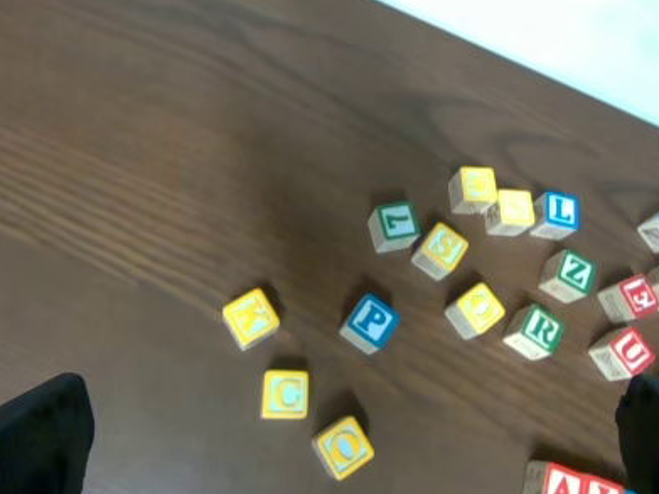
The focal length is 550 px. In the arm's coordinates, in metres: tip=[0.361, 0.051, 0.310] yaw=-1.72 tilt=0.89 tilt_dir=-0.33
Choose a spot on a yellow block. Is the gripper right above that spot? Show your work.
Yellow block: at (251, 319)
Spot straight below the gripper: (247, 440)
Offset right in the image ~ -0.006 m
Offset up in the image ~ 0.077 m
Image right, in the arm's axes = (cos(yaw), sin(yaw)) = (cos(-1.72), sin(-1.72)) = (-0.149, -0.989)
Image up, in the arm's axes = (-sin(yaw), cos(yaw)) = (0.989, -0.149)
Move = offset right * image right + offset up * image up = -0.006 * (-0.149, -0.989) + 0.077 * (0.989, -0.149) = (0.077, -0.006) m
Goal = tip + move = (0.361, 0.051) + (0.077, -0.006) = (0.438, 0.045) m
Distance to move = sqrt(0.077**2 + (-0.006)**2) = 0.077 m
Lined up (within 0.02 m)? 0.077 >= 0.02, so no
